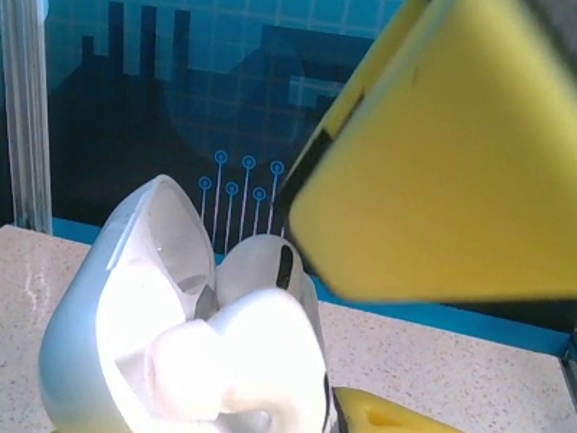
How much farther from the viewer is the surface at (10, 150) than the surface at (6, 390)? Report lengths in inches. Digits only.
10.4
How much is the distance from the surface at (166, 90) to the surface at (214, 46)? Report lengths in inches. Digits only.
3.3
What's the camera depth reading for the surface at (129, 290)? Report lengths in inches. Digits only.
2.7
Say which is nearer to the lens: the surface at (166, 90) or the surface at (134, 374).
surface at (134, 374)
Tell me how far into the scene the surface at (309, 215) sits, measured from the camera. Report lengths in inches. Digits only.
2.8
